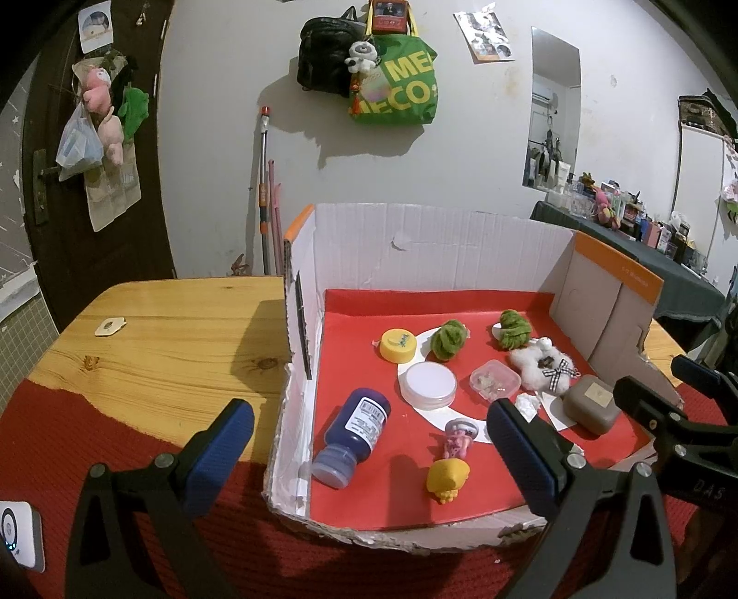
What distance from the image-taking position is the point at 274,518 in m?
0.125

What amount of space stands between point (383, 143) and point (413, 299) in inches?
41.14

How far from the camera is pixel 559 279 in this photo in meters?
0.277

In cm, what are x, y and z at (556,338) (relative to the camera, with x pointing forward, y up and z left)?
(26.4, -2.0, -20.8)

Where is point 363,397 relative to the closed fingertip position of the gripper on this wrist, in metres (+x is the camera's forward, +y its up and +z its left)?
(0.032, -0.010, 0.003)

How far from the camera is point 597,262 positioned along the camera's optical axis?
218 mm

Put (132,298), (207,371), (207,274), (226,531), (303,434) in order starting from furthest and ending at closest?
1. (207,274)
2. (132,298)
3. (207,371)
4. (303,434)
5. (226,531)

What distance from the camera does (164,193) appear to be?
3.630 feet

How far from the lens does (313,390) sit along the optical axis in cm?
20.7

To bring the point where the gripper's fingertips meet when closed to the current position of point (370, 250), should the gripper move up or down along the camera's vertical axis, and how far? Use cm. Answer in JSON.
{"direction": "up", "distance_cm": 9.9}

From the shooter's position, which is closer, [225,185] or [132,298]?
[132,298]

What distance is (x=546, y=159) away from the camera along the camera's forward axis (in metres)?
1.000

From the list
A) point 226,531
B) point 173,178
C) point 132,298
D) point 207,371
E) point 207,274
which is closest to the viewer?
point 226,531

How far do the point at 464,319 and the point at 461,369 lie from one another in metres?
0.076

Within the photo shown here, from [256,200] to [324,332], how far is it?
46.36 inches

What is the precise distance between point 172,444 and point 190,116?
1.482 meters

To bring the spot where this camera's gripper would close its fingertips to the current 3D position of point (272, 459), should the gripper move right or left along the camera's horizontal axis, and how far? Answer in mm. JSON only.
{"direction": "left", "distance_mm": 40}

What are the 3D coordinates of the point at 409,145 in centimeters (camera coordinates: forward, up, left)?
(103.1, 74.5, -17.3)

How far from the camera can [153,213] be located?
1084 millimetres

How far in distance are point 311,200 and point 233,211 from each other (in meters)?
0.399

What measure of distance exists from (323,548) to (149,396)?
0.192m

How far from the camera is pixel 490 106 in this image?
88.2 centimetres

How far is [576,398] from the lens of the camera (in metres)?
0.169

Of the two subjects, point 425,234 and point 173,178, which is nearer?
point 425,234

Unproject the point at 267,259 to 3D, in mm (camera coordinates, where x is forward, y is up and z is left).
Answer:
(1186, 272, 448)

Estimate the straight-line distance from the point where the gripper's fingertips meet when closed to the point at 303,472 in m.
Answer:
0.066

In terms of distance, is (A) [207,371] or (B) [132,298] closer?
(A) [207,371]
